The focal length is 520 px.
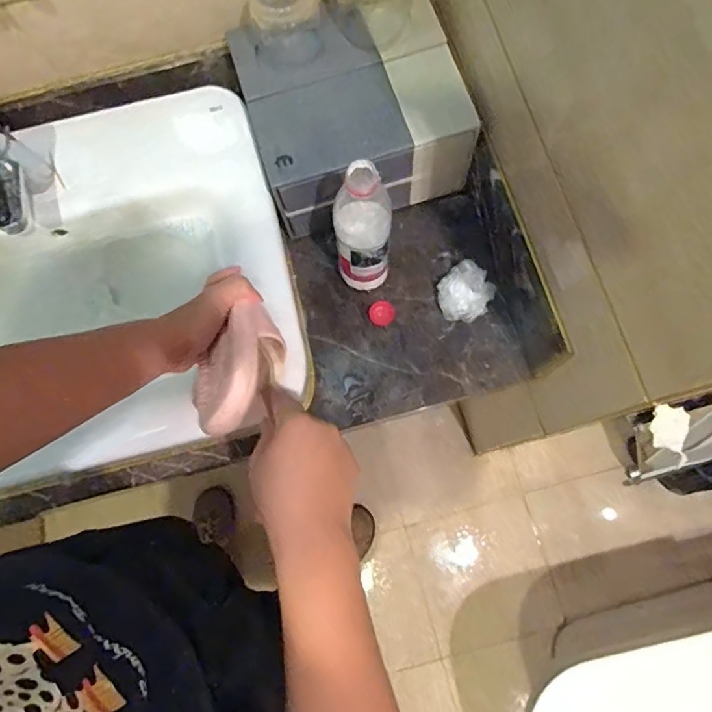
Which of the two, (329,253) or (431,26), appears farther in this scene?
(329,253)

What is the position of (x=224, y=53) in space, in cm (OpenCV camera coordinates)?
(-17.1, -39.2, 67.5)

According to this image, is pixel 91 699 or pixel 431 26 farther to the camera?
pixel 431 26

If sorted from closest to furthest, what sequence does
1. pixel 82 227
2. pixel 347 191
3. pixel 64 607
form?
pixel 64 607
pixel 347 191
pixel 82 227

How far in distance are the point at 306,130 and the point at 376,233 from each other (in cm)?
15.8

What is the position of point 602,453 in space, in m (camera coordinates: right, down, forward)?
(0.599, 0.238, 1.265)

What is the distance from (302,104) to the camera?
0.615 metres

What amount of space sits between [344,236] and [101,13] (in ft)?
1.290

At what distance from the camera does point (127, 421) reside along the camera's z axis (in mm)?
573

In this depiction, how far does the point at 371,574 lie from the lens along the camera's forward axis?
4.044 feet

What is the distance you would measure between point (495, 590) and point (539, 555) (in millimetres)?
136

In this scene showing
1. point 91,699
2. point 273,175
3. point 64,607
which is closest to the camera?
point 91,699

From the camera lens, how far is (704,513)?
1.188m

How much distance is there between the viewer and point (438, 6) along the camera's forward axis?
0.653m

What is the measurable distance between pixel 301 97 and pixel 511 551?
3.578 ft

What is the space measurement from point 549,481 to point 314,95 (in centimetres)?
104.6

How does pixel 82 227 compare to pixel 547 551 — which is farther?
pixel 547 551

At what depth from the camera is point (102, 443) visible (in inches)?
22.29

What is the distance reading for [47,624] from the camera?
28.0 centimetres

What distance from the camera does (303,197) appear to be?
24.44 inches

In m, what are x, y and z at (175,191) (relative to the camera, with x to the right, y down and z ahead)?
(-0.228, -0.209, 0.659)

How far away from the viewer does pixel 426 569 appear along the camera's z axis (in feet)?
4.028

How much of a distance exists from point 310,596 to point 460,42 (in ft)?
2.167
